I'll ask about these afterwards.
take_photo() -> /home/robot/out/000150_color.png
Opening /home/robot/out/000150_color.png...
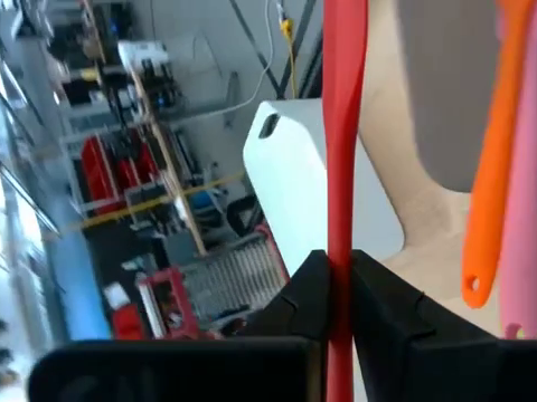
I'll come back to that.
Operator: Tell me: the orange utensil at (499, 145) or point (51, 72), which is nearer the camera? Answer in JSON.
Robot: {"value": "orange utensil at (499, 145)"}
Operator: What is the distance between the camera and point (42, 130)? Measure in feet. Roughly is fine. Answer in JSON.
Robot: {"value_ft": 15}
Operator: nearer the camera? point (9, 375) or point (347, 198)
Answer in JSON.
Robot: {"value": "point (347, 198)"}
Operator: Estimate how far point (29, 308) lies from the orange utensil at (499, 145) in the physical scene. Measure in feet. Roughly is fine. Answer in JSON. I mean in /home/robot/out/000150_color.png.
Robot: {"value_ft": 15}
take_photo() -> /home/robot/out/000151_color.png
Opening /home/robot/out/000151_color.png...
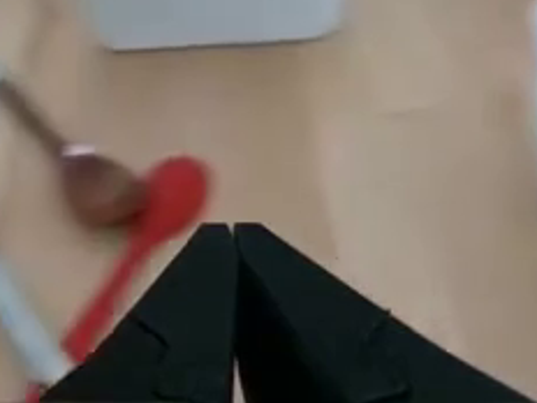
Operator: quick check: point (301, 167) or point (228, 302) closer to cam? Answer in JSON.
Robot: {"value": "point (228, 302)"}
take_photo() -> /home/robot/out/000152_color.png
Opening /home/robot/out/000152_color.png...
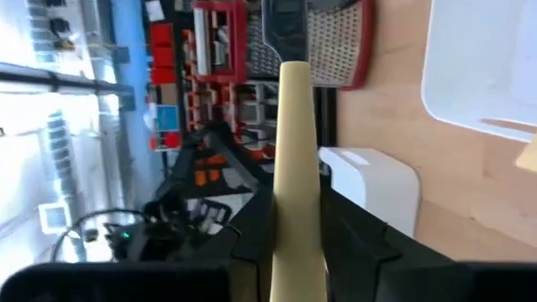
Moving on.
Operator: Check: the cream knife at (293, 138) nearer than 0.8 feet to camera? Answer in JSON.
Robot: {"value": true}
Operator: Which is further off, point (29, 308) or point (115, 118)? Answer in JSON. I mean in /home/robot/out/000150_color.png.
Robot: {"value": "point (115, 118)"}
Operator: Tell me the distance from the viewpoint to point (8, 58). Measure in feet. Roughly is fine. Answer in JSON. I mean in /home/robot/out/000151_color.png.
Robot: {"value_ft": 2}
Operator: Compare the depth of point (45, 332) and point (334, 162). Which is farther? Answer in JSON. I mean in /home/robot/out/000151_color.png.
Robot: {"value": "point (334, 162)"}
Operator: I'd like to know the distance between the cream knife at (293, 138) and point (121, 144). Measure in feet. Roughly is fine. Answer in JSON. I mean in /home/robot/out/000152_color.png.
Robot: {"value_ft": 15}
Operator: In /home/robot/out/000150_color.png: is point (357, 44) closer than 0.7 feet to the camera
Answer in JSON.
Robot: {"value": true}
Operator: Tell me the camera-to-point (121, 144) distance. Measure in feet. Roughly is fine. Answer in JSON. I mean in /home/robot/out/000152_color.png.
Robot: {"value_ft": 14}
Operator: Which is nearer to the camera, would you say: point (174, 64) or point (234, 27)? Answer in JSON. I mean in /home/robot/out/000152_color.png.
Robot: {"value": "point (234, 27)"}
